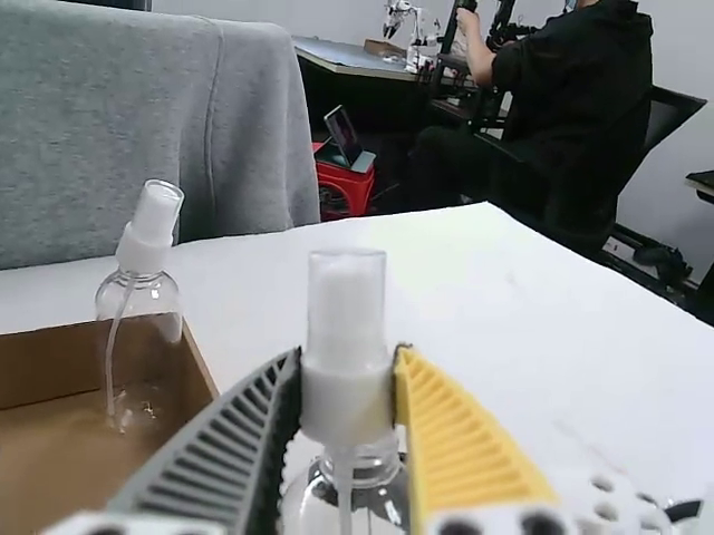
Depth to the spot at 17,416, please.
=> About 11.5in.
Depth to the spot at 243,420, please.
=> About 3.8in.
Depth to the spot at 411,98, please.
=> About 79.1in.
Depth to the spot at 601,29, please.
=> About 47.6in.
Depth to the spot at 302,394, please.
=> About 4.8in.
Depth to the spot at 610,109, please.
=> About 49.3in.
